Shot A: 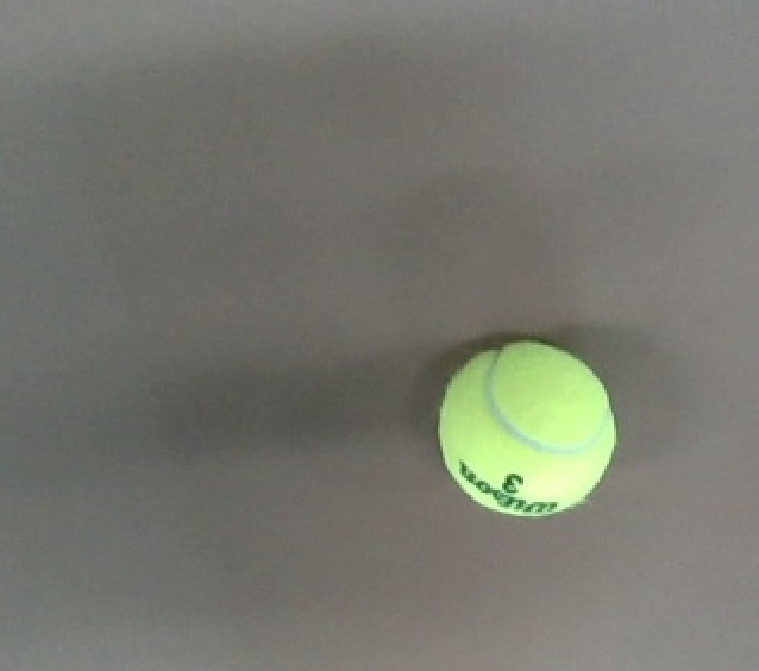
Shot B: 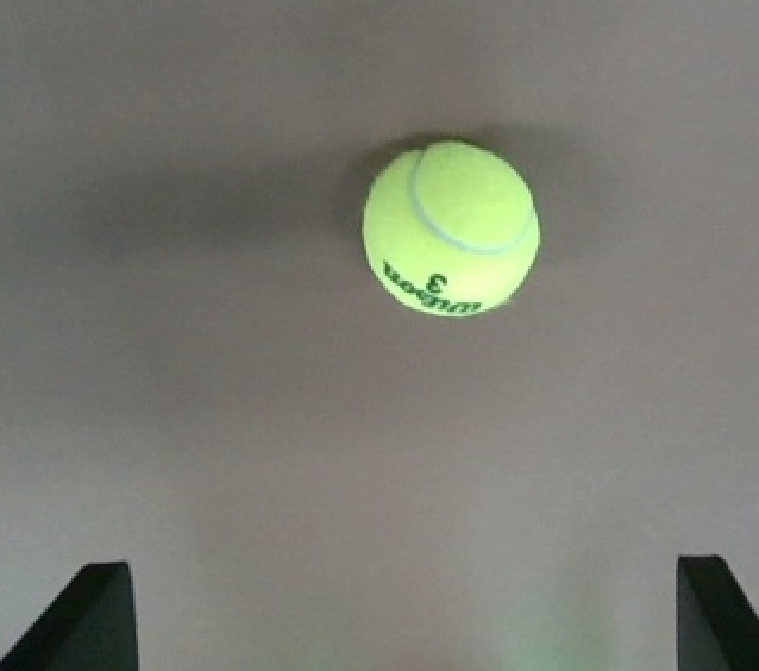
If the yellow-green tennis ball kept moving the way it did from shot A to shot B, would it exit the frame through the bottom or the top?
The top
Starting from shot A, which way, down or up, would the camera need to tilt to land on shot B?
Down
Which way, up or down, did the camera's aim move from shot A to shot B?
Down
